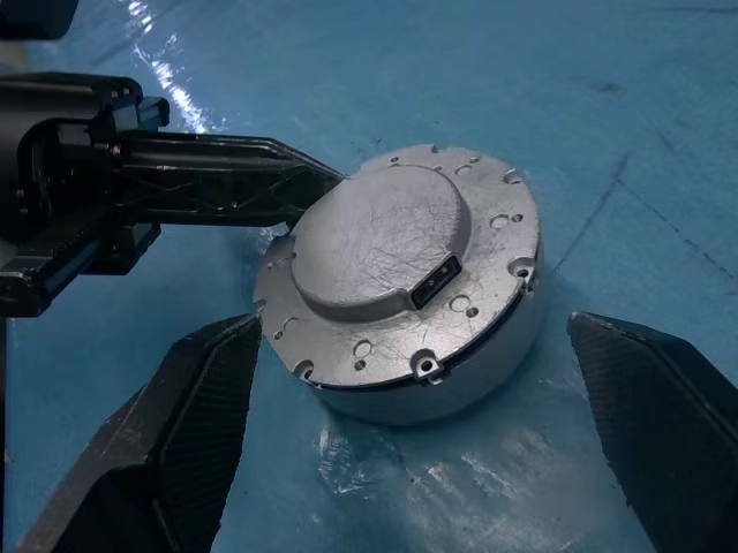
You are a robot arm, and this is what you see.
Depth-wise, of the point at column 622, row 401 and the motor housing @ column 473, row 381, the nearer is the point at column 622, row 401.
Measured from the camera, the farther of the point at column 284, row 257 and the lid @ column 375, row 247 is the point at column 284, row 257.
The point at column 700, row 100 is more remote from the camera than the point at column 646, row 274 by 1.4 in.
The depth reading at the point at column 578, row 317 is 3.8 in.
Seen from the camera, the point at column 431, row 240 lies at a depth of 4.7 in.
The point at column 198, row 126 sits 12.4 in from the camera.
